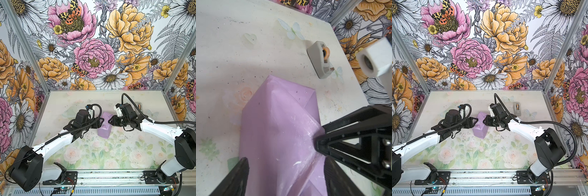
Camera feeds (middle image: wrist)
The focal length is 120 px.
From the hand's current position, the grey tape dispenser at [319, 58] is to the right.
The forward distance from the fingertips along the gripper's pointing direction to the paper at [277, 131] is 3.4 cm.
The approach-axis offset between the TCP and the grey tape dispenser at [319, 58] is 36.3 cm.
